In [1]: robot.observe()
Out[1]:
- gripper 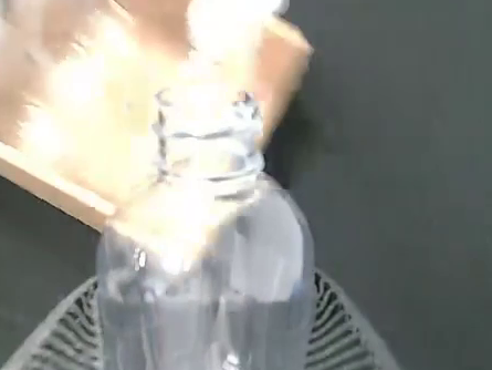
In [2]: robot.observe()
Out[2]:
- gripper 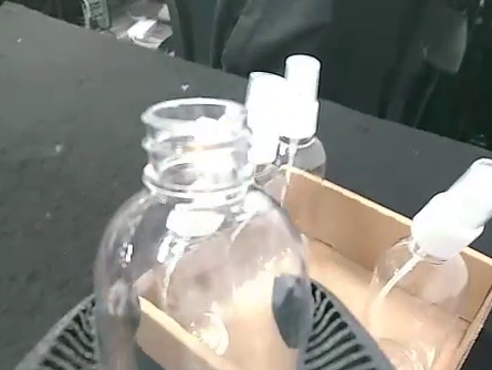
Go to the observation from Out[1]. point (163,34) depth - 13.2 in
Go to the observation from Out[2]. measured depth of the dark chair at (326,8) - 26.6 in
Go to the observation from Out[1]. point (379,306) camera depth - 11.6 in
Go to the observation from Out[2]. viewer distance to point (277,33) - 27.1 in
